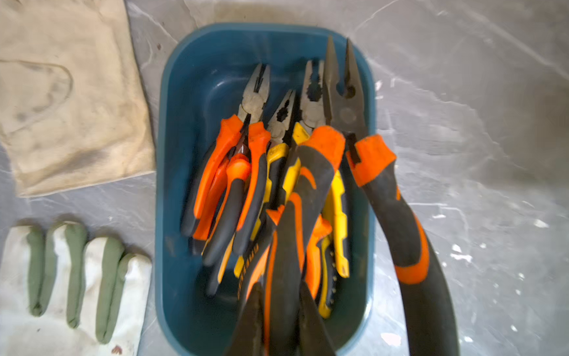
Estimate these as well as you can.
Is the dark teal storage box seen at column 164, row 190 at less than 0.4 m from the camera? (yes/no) yes
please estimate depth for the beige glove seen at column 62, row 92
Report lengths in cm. The depth of the beige glove seen at column 62, row 92 is 20.1 cm.
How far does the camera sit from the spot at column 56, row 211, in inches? The spot at column 56, row 211 has a depth from the camera of 8.3 in.
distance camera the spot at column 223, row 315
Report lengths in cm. Along the camera's viewing axis, the spot at column 223, row 315 is 20.8 cm out.
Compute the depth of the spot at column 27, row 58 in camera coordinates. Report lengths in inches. The spot at column 27, row 58 is at a depth of 7.7 in.
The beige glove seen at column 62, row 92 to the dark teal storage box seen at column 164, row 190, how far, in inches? The 3D distance between the beige glove seen at column 62, row 92 and the dark teal storage box seen at column 164, row 190 comes to 6.3 in.
